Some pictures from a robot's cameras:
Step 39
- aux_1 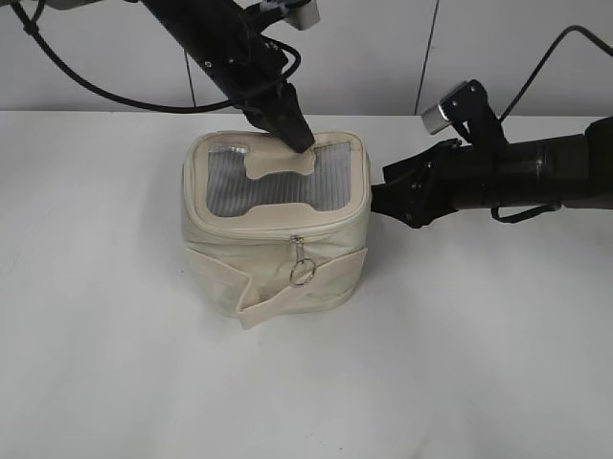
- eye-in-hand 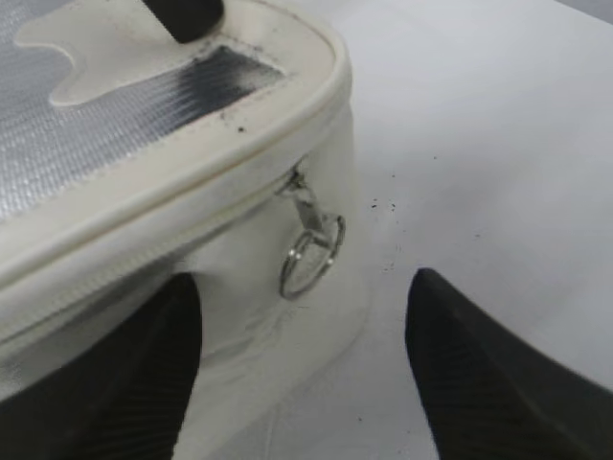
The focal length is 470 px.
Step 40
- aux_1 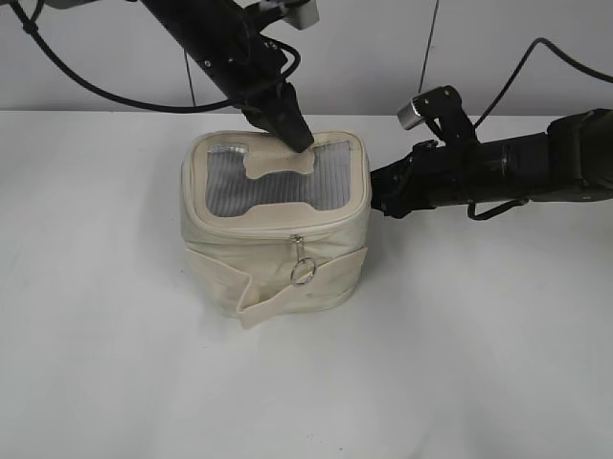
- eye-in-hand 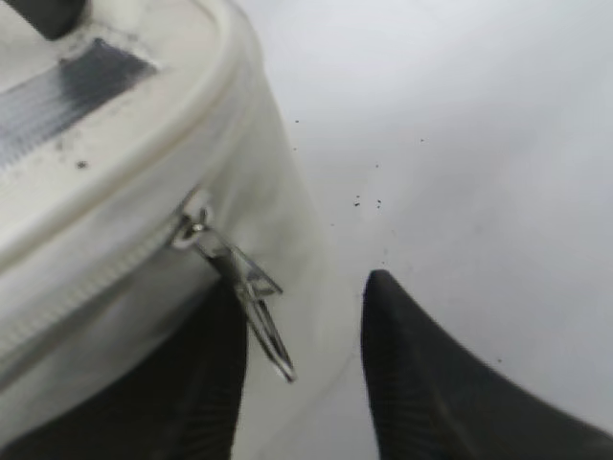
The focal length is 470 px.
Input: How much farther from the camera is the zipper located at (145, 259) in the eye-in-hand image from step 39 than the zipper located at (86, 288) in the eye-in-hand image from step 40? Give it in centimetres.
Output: 3.0 centimeters
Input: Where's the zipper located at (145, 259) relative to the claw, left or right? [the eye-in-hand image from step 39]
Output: left
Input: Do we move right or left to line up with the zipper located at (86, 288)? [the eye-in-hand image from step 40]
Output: left
